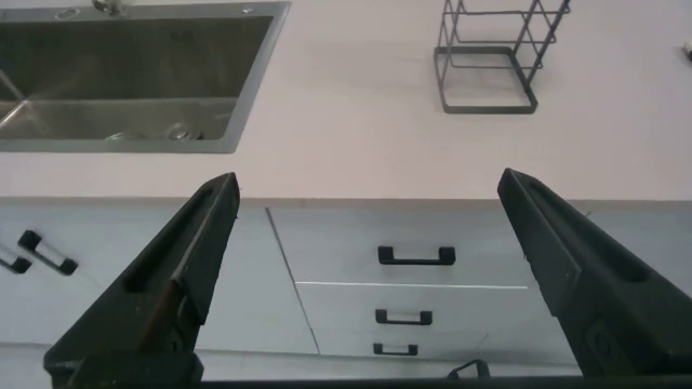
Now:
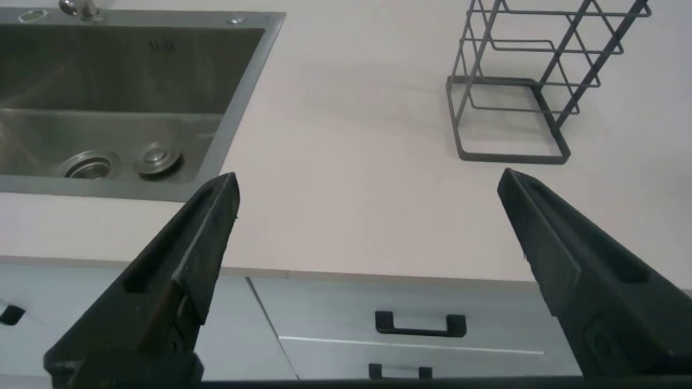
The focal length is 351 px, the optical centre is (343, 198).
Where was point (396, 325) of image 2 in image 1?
[395, 257]
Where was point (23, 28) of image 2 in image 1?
[58, 25]
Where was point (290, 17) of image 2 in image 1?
[295, 6]
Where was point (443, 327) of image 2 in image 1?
[436, 257]
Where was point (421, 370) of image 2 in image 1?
[422, 314]
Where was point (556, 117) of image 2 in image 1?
[526, 74]
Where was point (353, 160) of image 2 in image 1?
[354, 116]
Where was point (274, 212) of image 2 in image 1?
[291, 156]
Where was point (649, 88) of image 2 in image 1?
[611, 51]
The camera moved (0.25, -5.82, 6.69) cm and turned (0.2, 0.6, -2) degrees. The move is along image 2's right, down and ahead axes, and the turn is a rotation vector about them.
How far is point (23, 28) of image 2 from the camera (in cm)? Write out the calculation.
In image 1: (58, 25)
Lens distortion: too large to triangulate
Depth by eye ≈ 56.1 cm
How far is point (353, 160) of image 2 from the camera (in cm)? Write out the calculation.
In image 1: (354, 116)
Lens distortion: small
Without the rotation = (354, 116) rotated by (-0.2, -0.6, 2) degrees = (353, 118)
Disparity in y = 118 - 160 = -42 px
Pixels from centre = 118 - 198 = -80 px
Depth = (focal length · move down - pixels from centre · move ahead) / disparity = (351 · (-5.82) - (-80) · 6.69) / (-42) = (-2042.82 - (-535.2)) / (-42) = -1507.62 / (-42) = 35.9 cm
